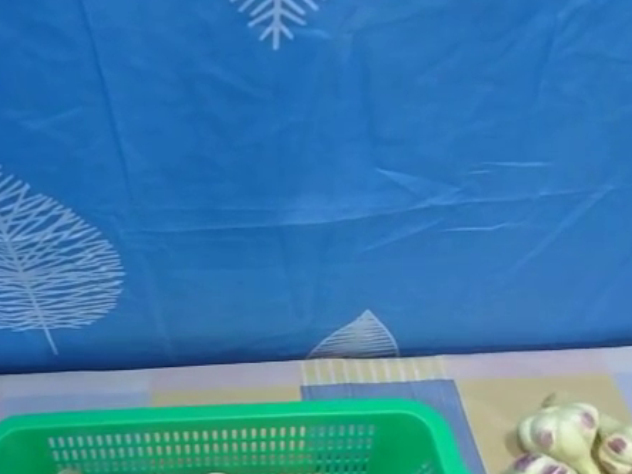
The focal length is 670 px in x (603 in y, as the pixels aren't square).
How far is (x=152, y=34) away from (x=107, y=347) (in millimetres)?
350

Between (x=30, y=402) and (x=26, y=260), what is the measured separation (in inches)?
6.54

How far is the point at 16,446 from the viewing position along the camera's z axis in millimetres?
444

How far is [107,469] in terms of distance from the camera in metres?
0.50

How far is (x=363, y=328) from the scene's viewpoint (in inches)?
25.76

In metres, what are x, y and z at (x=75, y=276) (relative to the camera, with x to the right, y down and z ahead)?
(-0.200, 0.034, 0.537)

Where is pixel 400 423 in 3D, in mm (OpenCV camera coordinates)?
(63, 153, 497)

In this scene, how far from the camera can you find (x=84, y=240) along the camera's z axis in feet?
1.66

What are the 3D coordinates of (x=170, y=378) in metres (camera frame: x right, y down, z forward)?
(-0.136, 0.147, 0.610)

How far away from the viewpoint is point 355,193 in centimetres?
52.1

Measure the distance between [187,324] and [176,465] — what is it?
0.494 feet

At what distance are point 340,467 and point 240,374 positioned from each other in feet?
0.47

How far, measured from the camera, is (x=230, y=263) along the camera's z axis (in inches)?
21.78

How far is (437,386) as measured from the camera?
0.64 m

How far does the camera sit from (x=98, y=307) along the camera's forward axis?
57.2 cm

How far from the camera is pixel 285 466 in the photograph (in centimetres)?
53.8
